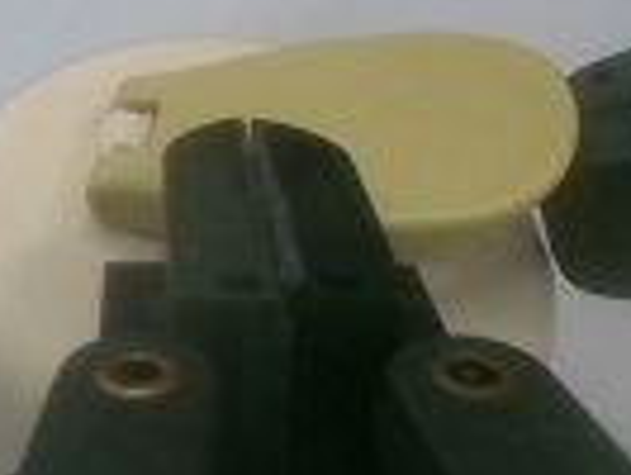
how far between the point at 26,7 and the point at 410,453
In centimetres, please. Round it. Write numbers in words.
=> thirty-two centimetres
Find which of the point at 562,135 and the point at 26,7 lies farther from the camera.
=> the point at 26,7
Does the point at 358,73 appear closer to the camera than the point at 343,339 in this picture?
=> no
Depth to the point at 410,453, please. In centimetres, please. Round it. Write numbers in words.
=> seven centimetres
how far is it the point at 562,135 to the point at 358,73
In centimetres, please. Round it. Write numbers in words.
=> two centimetres
Need depth of the point at 206,363 from the camera. In centimetres, please. Round it. Write numbers in words.
=> seven centimetres
how far away is the point at 263,235 from the camera in this shot
In centimetres, please. Round it. Write numbers in words.
=> eight centimetres
